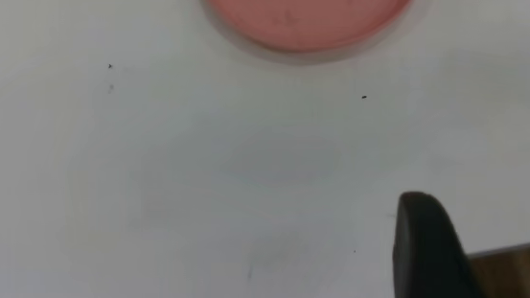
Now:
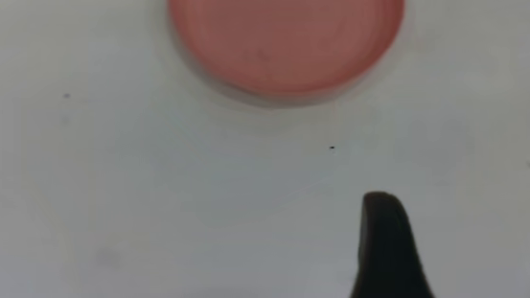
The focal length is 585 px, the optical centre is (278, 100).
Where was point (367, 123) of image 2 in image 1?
[396, 70]
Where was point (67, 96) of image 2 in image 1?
[110, 68]
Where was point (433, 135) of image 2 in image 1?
[463, 77]
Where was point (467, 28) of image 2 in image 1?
out of view
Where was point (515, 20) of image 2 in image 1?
out of view
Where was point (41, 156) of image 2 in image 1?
[90, 123]
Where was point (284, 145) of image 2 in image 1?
[316, 97]
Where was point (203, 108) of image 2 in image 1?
[237, 70]
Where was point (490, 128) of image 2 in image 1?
[520, 66]
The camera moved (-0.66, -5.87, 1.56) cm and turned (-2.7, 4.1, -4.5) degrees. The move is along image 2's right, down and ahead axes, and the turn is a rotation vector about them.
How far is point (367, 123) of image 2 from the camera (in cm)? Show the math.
Same point in image 1: (396, 70)
Lens distortion: small
Corrected for the turn = (396, 70) rotated by (2.7, -4.1, 4.5) degrees = (356, 50)
Disparity in y = 50 − 123 = -73 px
Pixels from centre = 50 − 100 = -50 px
Depth = (focal length × move down − pixels from centre × move ahead) / disparity = (585 × (-5.87) − (-50) × 1.56) / (-73) = (-3433.95 − (-78)) / (-73) = -3355.95 / (-73) = 46.0 cm
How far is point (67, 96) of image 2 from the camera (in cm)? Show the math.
Same point in image 1: (110, 68)
Lens distortion: small
Corrected for the turn = (110, 68) rotated by (2.7, -4.1, 4.5) degrees = (67, 24)
Disparity in y = 24 − 96 = -72 px
Pixels from centre = 24 − 100 = -76 px
Depth = (focal length × move down − pixels from centre × move ahead) / disparity = (585 × (-5.87) − (-76) × 1.56) / (-72) = (-3433.95 − (-118.56)) / (-72) = -3315.39 / (-72) = 46.0 cm
